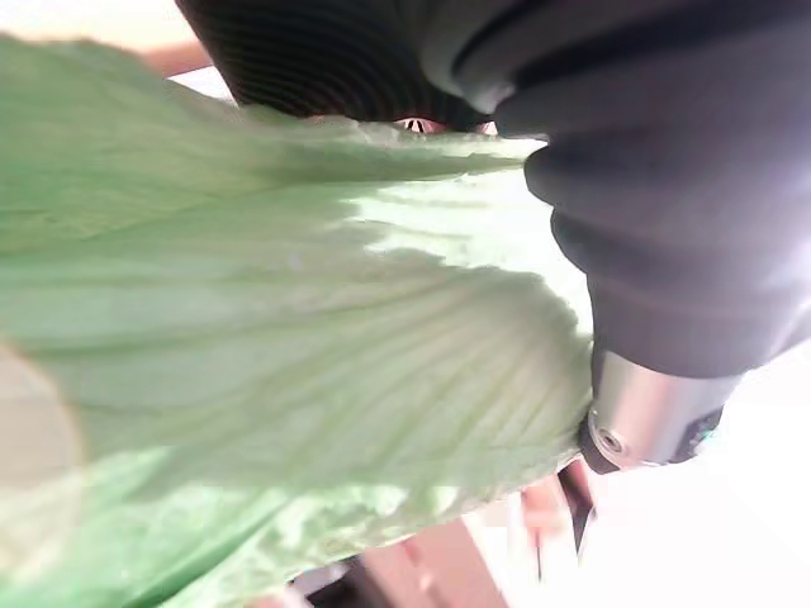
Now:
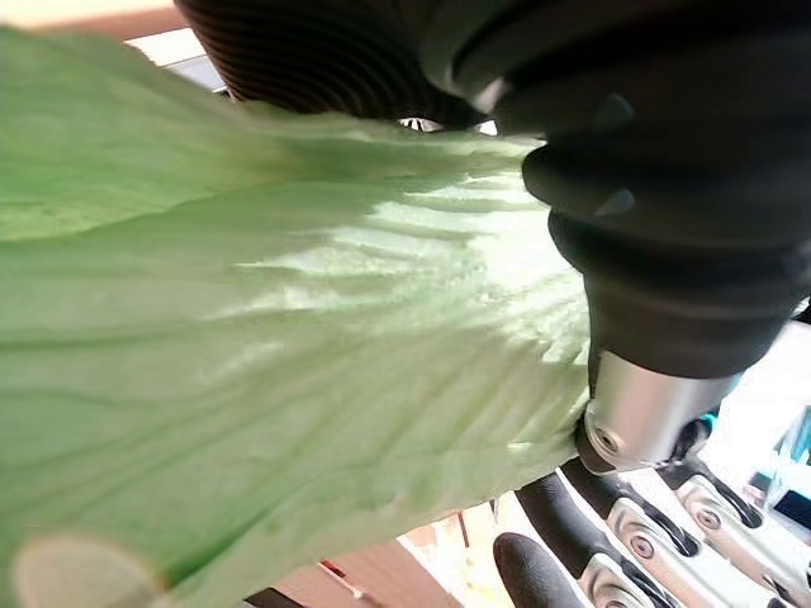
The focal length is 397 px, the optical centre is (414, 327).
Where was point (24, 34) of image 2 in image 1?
on the gripper
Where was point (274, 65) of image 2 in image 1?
on the gripper
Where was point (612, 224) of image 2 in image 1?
on the gripper
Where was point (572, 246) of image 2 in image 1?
on the gripper
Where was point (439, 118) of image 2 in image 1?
on the gripper
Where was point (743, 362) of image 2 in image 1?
on the gripper
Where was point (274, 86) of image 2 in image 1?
on the gripper
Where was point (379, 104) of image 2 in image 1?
on the gripper
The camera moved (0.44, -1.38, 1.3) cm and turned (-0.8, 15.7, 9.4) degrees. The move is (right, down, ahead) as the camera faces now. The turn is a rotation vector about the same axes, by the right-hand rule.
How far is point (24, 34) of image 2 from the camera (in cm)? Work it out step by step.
In image 1: it moves with the camera, so can't triangulate
Depth ≈ 6.1 cm
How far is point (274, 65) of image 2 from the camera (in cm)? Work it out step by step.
In image 1: it moves with the camera, so can't triangulate
Depth ≈ 6.8 cm
